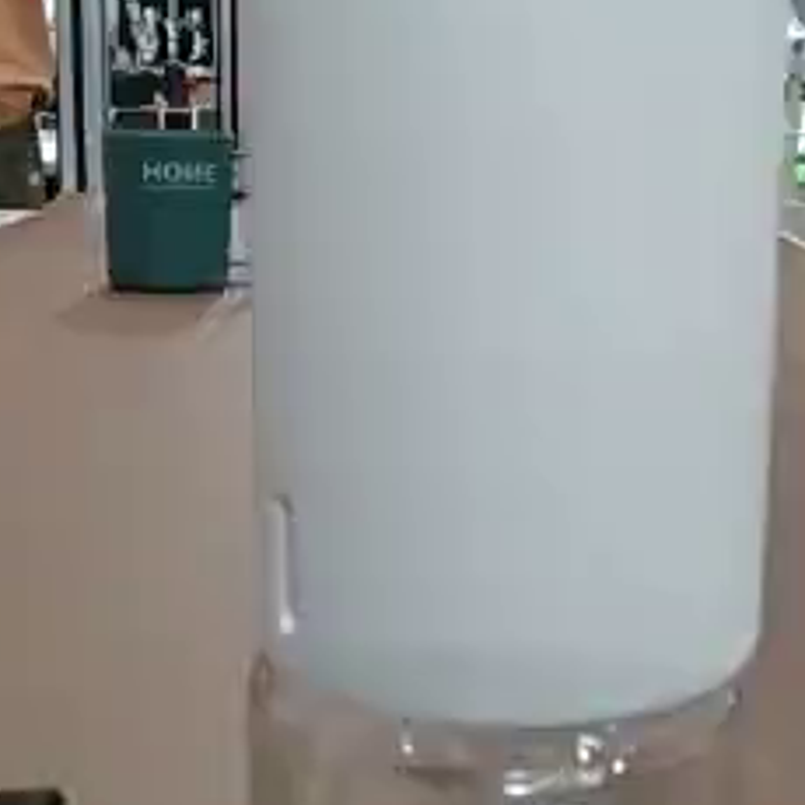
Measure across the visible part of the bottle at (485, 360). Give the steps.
Real span ≈ 5.6 cm
Edges: (257, 360), (771, 360)
Span in the image = 771 − 257 = 514 px
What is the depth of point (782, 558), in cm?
41.5
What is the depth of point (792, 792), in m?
0.276
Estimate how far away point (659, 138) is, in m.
0.131
